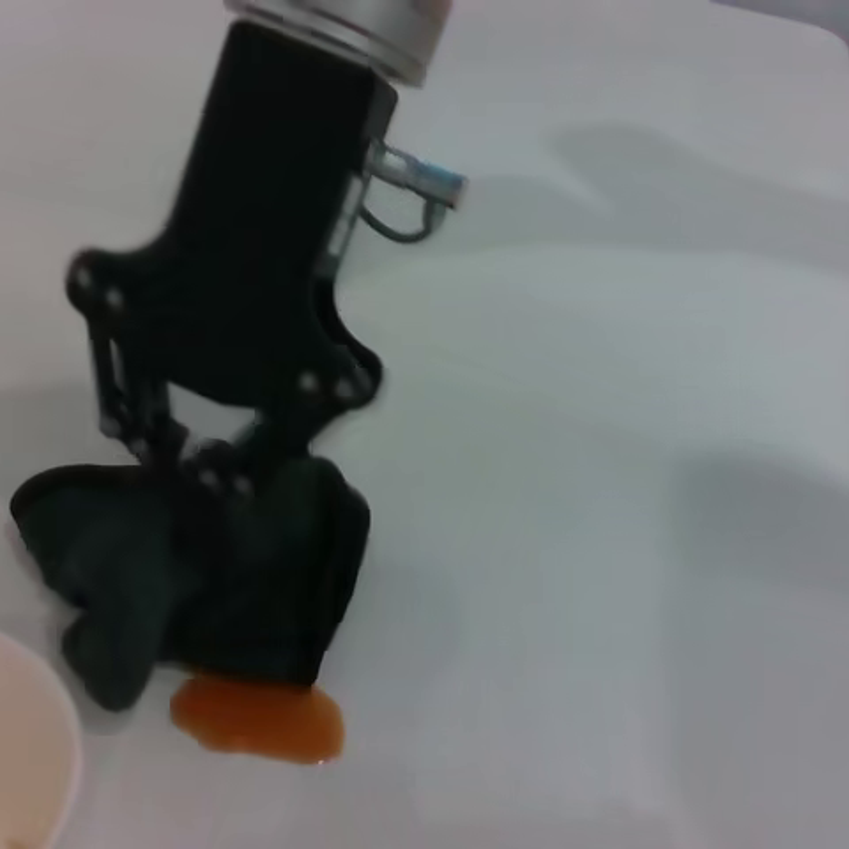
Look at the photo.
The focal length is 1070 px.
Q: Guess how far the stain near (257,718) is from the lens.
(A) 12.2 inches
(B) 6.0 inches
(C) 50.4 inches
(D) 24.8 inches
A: A
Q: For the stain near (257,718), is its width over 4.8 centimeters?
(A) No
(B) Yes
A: A
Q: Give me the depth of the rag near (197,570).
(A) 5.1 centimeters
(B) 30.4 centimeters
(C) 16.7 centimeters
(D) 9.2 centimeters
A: B
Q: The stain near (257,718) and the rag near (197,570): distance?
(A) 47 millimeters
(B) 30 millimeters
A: A
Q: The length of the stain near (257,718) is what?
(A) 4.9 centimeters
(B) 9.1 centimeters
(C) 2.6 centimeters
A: A
